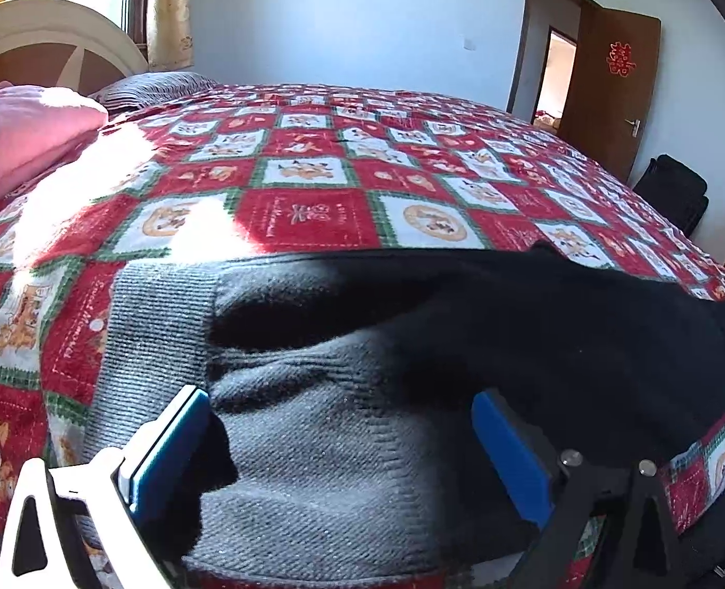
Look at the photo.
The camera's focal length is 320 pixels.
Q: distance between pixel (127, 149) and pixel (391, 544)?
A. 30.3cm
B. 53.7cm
B

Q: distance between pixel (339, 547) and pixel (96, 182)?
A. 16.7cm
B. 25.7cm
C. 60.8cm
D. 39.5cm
D

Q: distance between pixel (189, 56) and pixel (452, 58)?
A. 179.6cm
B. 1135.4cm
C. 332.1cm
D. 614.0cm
A

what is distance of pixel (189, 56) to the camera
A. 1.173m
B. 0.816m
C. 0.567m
A

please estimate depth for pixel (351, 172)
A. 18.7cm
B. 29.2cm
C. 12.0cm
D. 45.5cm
B

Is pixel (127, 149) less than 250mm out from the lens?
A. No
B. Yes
A

